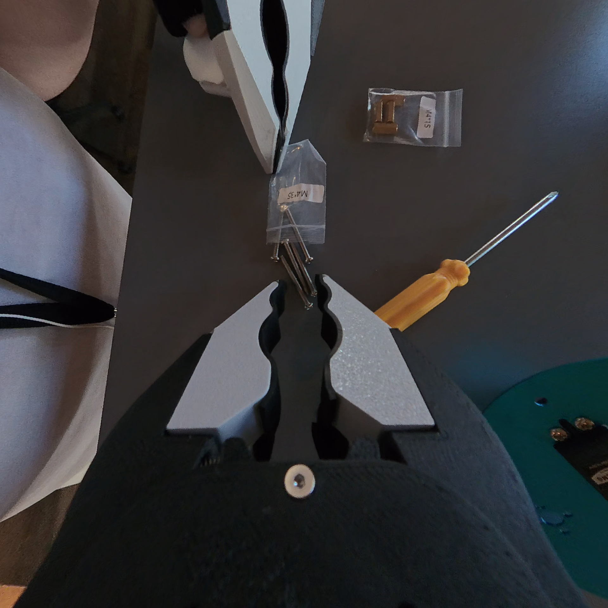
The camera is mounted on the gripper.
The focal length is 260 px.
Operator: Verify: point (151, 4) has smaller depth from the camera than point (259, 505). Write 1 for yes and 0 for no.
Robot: 0
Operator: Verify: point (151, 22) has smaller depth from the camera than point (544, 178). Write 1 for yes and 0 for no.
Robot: 0
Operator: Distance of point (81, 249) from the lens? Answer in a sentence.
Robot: It's about 17.9 cm away.
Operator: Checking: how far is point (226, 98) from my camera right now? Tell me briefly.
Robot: About 18.2 cm from the camera.
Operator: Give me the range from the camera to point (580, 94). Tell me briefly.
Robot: Depth: 16.9 cm.
